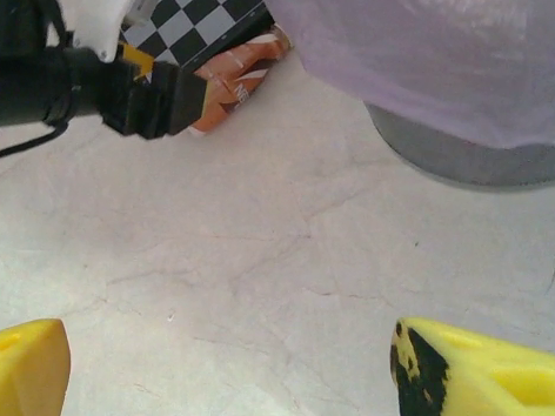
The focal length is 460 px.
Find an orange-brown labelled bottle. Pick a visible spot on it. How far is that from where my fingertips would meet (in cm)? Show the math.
Where the fingertips would meet: at (228, 342), depth ~ 9.3 cm
Orange-brown labelled bottle: at (235, 72), depth ~ 47.8 cm
Ahead = object depth - fingertip depth = 47.8 - 9.3 = 38.5 cm
Right of the fingertips ~ 1.3 cm
Down from the fingertips ~ -13.5 cm
Straight-line distance = sqrt(ahead**2 + right**2 + down**2) = sqrt(38.5**2 + 1.3**2 + (-13.5)**2) = 40.8 cm
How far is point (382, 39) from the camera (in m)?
0.16
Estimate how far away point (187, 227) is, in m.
0.49
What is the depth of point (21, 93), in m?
0.32
